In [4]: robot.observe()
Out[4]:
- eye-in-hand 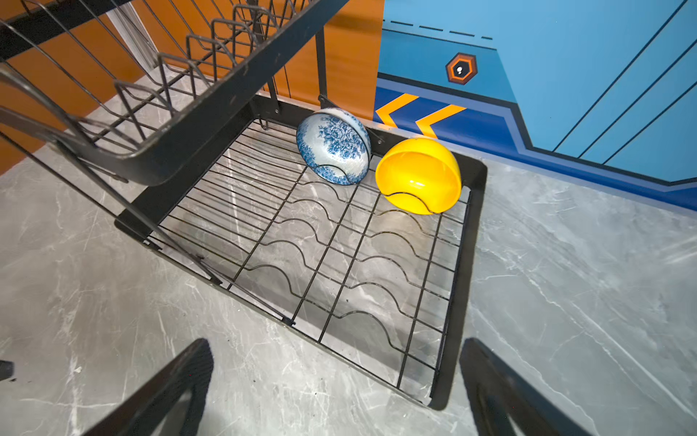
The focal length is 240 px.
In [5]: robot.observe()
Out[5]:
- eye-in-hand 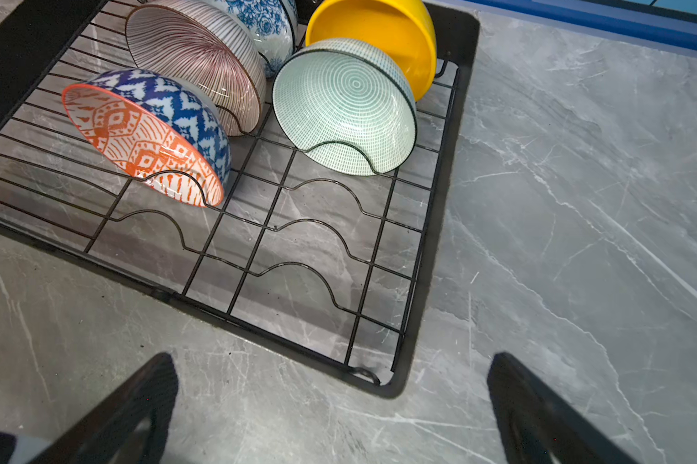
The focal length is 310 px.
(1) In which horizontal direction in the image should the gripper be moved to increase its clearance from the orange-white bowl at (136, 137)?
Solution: right
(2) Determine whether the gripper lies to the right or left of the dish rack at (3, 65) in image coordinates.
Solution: right
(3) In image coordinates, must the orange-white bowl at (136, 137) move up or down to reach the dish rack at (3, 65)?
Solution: up
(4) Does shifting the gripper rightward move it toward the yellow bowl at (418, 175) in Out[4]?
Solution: yes
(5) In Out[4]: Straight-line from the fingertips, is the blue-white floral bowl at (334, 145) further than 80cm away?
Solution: no
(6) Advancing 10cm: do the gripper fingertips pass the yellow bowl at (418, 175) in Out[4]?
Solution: no
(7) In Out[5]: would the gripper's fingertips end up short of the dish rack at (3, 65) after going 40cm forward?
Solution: no
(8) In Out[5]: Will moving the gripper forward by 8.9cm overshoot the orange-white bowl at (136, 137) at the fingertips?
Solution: no
